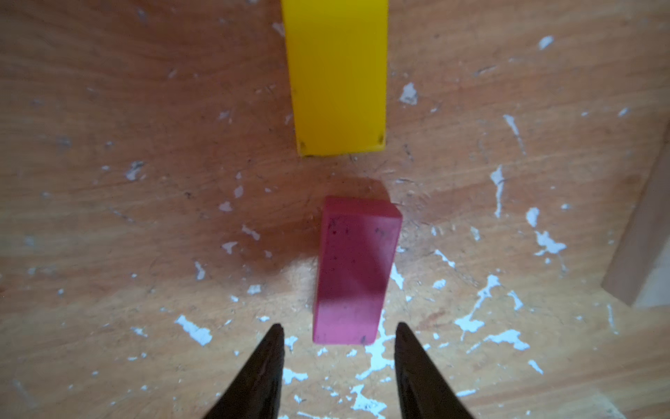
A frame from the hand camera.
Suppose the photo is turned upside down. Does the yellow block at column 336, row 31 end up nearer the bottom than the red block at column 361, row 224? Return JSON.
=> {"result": "yes"}
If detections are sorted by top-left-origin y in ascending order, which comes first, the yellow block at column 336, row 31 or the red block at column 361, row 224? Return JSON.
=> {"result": "the yellow block"}
